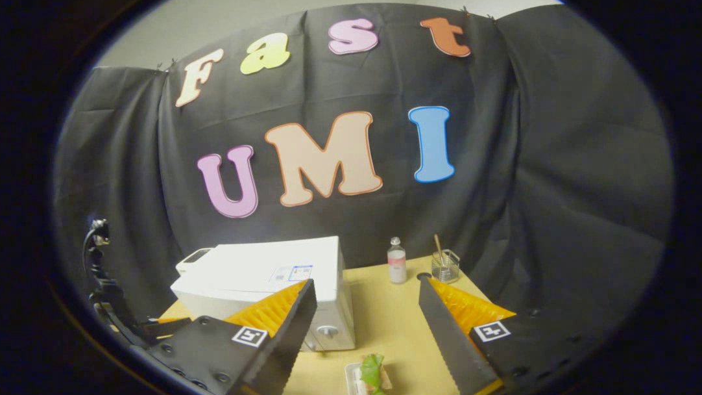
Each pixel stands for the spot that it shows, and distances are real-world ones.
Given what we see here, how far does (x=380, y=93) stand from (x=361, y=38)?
0.292 metres

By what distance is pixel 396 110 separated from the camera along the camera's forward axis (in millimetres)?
627

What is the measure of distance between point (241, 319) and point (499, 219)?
0.990m

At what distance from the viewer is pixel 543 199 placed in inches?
21.80

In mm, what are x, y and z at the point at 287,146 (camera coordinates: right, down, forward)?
(-215, -191, 657)

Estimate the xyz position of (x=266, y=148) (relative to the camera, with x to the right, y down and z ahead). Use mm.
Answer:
(-292, -190, 664)

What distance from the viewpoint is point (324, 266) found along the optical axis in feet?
1.429

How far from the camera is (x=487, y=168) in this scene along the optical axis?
0.686m

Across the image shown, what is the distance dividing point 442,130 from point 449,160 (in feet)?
0.411

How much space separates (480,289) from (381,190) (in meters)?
0.808

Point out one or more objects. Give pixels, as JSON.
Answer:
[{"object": "tray", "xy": [355, 386]}, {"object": "glass", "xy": [445, 267]}]

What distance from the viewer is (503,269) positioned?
2.545 feet

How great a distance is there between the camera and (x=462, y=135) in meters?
0.656

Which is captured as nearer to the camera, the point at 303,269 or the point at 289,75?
the point at 303,269

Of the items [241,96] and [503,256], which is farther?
[503,256]

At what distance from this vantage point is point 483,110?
618 millimetres

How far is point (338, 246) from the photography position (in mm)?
560
